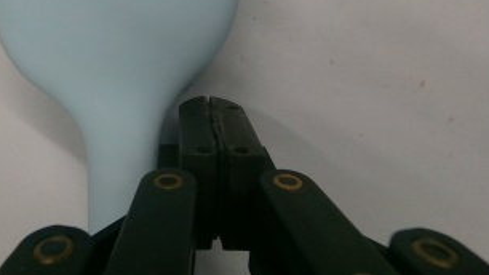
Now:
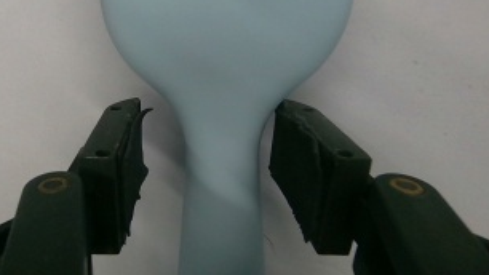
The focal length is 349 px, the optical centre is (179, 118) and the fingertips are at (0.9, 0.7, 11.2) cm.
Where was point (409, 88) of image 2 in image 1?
[325, 88]
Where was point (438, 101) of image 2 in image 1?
[354, 100]
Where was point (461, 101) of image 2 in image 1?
[377, 101]
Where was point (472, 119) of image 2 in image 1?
[388, 118]
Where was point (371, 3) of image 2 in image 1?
[287, 3]
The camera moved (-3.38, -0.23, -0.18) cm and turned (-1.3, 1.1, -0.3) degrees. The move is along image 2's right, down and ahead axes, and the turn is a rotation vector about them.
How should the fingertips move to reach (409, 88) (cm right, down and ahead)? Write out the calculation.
In image 1: (325, 88)
Lens distortion: small
Corrected for the turn = (325, 88) rotated by (1.3, -1.1, 0.3) degrees = (318, 81)
Disparity in x = 318 − 409 = -91 px
Pixels from centre = 318 − 179 = 139 px
Depth = (focal length × move right − pixels from centre × move ahead) / disparity = (349 × (-3.38) − 139 × (-0.18)) / (-91) = (-1179.62 − (-25.02)) / (-91) = -1154.6 / (-91) = 12.7 cm
Right of the camera = (x − centre x) × depth / focal length = (409 − 179) × 12.7 / 349 = 8.4 cm
Down from the camera = (y − centre y) × depth / focal length = (88 − 118) × 12.7 / 349 = -1.1 cm
Offset = (right, down, depth) − fingertips = (8.4, -1.1, 12.7) − (0.9, 0.7, 11.2) = (7.5, -1.8, 1.5) cm
Between the fingers? no
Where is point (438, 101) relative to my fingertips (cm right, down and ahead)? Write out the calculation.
In image 1: (354, 100)
Lens distortion: small
Corrected for the turn = (354, 100) rotated by (1.3, -1.1, 0.3) degrees = (346, 93)
Disparity in x = 346 − 438 = -92 px
Pixels from centre = 346 − 179 = 167 px
Depth = (focal length × move right − pixels from centre × move ahead) / disparity = (349 × (-3.38) − 167 × (-0.18)) / (-92) = (-1179.62 − (-30.06)) / (-92) = -1149.56 / (-92) = 12.5 cm
Right of the camera = (x − centre x) × depth / focal length = (438 − 179) × 12.5 / 349 = 9.3 cm
Down from the camera = (y − centre y) × depth / focal length = (101 − 118) × 12.5 / 349 = -0.6 cm
Offset = (right, down, depth) − fingertips = (9.3, -0.6, 12.5) − (0.9, 0.7, 11.2) = (8.4, -1.3, 1.3) cm
Between the fingers? no
